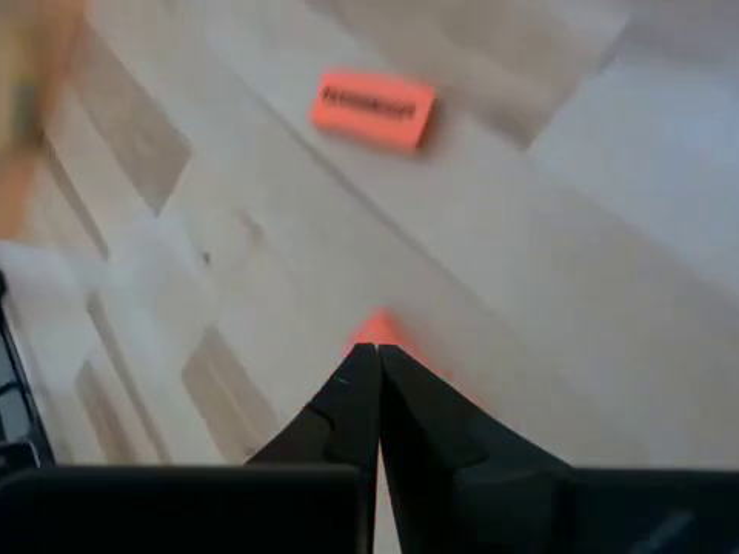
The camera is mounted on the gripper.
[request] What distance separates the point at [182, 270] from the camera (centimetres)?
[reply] Close to 25.1 centimetres.
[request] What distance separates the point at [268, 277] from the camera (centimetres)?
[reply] Close to 21.5 centimetres.
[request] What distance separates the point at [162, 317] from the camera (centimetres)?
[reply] Close to 25.8 centimetres.
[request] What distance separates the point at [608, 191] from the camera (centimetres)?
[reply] Close to 14.3 centimetres.
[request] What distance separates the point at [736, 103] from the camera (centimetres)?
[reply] Close to 12.9 centimetres.
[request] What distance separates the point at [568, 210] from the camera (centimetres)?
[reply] Close to 14.9 centimetres.
